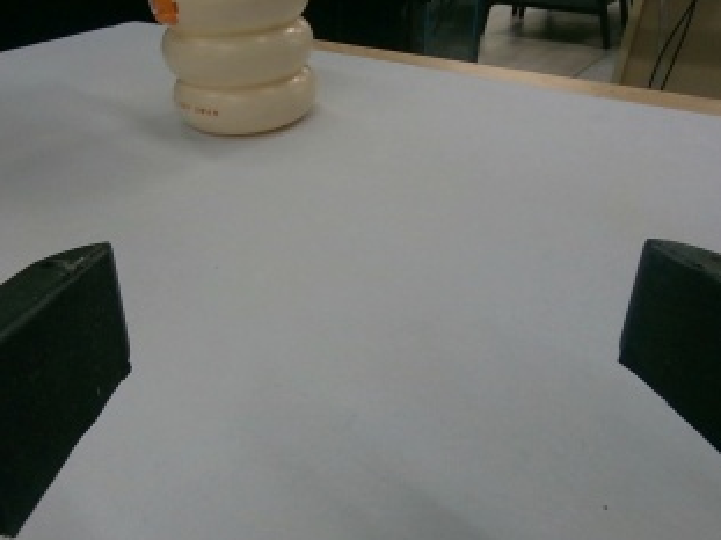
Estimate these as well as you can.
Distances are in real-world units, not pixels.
point x=578, y=522 distance from point x=344, y=156: 0.236 meters
point x=578, y=522 camera depth: 0.133 meters
sensor-to-point x=541, y=353 distance: 0.180 meters
point x=705, y=478 to point x=221, y=376 straight line: 0.149 meters
distance camera to point x=344, y=156: 0.314 meters
point x=137, y=89 depth estimate: 0.435 meters
